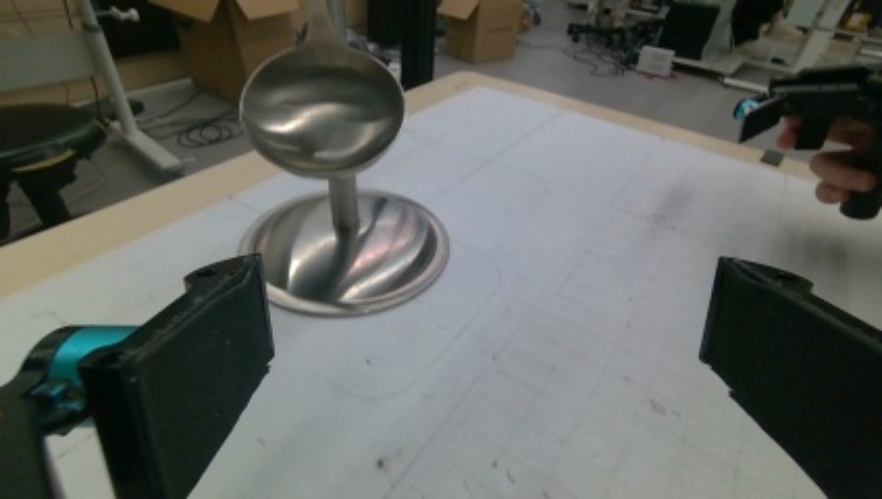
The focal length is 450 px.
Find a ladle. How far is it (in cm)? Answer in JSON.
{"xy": [321, 102], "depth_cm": 20.1}
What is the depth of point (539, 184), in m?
0.421
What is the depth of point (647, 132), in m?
0.583
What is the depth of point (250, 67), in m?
1.886
